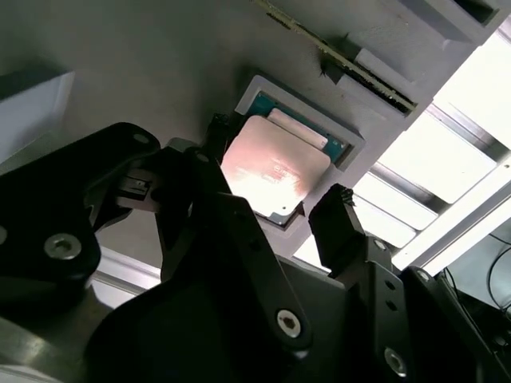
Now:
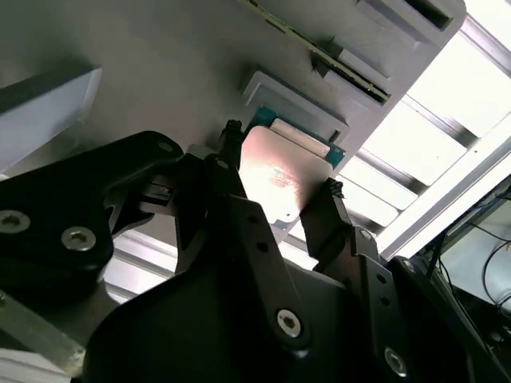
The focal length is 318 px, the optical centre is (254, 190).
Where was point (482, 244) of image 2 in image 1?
[487, 249]
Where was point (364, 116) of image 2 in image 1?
[382, 127]
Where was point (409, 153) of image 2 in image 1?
[430, 168]
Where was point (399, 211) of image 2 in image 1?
[417, 232]
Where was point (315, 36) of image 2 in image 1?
[327, 32]
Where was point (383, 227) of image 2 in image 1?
[399, 248]
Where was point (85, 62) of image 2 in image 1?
[53, 66]
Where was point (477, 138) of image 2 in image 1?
[508, 150]
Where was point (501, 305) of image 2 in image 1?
[506, 309]
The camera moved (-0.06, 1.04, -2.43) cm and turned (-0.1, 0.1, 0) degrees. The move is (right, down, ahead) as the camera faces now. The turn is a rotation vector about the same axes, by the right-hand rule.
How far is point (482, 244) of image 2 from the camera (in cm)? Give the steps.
Match in image 1: (487, 249)
Lens distortion: small
Without the rotation = (487, 249) rotated by (0.1, -0.1, 0) degrees = (486, 248)
Shift in x = 486 - 482 = 4 px, too small to triangulate
Estimated depth ≈ 115.4 cm
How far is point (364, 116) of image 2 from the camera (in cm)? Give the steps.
Match in image 1: (382, 127)
Lens distortion: small
Without the rotation = (382, 127) rotated by (0.1, -0.1, 0) degrees = (381, 126)
Shift in x = 381 - 364 = 17 px
Pixels from centre = 381 - 254 = 127 px
Depth = (focal length * move right - pixels from centre * move ahead) / shift = (318 * (-0.06) - 127 * (-2.43)) / 17 = (-19.08 - (-308.61)) / 17 = 289.53 / 17 = 17.0 cm
